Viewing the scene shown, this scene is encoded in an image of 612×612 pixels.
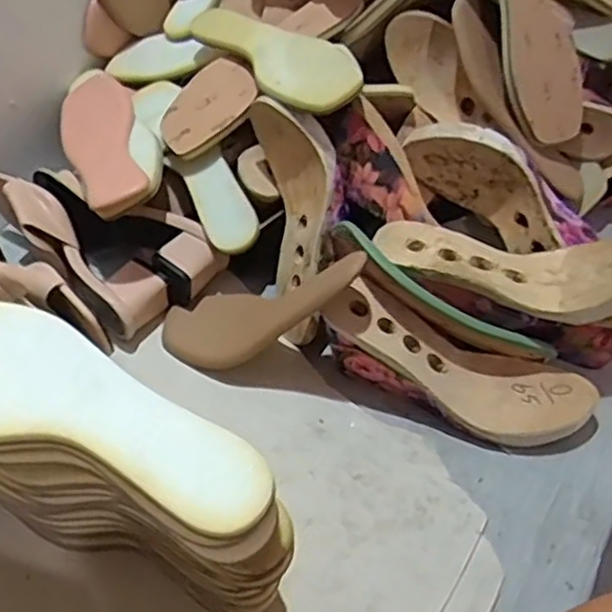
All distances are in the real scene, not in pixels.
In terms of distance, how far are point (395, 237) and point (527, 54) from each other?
0.22 m

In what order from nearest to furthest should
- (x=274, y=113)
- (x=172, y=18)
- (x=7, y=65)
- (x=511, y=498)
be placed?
(x=511, y=498)
(x=274, y=113)
(x=7, y=65)
(x=172, y=18)

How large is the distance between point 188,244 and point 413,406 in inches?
10.56

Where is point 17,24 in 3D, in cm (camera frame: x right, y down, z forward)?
(-29.3, -28.7, 70.7)

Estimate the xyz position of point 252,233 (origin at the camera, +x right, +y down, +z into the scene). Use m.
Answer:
(-0.052, -0.070, 0.683)

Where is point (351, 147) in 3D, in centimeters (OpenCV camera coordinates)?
(4.3, -15.1, 67.5)

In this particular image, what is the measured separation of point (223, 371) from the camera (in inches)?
25.78

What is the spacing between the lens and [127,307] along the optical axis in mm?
656

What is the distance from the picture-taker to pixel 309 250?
0.66m

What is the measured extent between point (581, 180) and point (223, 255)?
38.2 cm

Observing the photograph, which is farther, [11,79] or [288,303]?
[11,79]

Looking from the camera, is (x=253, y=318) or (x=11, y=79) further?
(x=11, y=79)

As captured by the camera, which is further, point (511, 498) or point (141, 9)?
point (141, 9)

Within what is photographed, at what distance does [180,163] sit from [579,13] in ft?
1.46

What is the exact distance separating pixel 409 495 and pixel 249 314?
21.7cm

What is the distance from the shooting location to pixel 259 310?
659 millimetres

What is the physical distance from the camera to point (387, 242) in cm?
64.8

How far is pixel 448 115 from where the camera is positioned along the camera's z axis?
747 mm

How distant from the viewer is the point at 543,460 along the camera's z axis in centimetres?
60.9

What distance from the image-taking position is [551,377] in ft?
2.07

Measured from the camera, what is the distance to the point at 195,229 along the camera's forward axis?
27.59 inches

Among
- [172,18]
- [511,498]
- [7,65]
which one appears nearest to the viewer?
[511,498]

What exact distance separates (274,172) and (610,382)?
374mm
